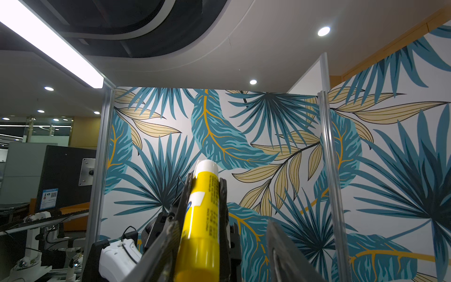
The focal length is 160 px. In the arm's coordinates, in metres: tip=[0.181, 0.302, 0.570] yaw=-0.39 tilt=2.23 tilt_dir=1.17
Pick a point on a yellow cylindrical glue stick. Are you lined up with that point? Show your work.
Yellow cylindrical glue stick: pixel (198, 256)
Going straight down, the gripper lands at: (222, 241)
Gap right in the picture ≈ -0.013 m
Gap up in the picture ≈ -0.013 m
Picture right, in the arm's axes = (cos(yaw), sin(yaw)) = (cos(-0.39), sin(-0.39)) = (0.925, -0.380)
Picture up, in the arm's axes = (-sin(yaw), cos(yaw)) = (0.380, 0.925)
Move = gap right * picture right + gap up * picture up = -0.013 * (0.925, -0.380) + (-0.013) * (0.380, 0.925) = (-0.017, -0.007) m
Target = tip + move = (0.181, 0.302) + (-0.017, -0.007) = (0.164, 0.295) m
Distance to move = sqrt((-0.017)^2 + (-0.007)^2) = 0.018 m
Lined up (within 0.02 m)? 0.018 < 0.02, so yes
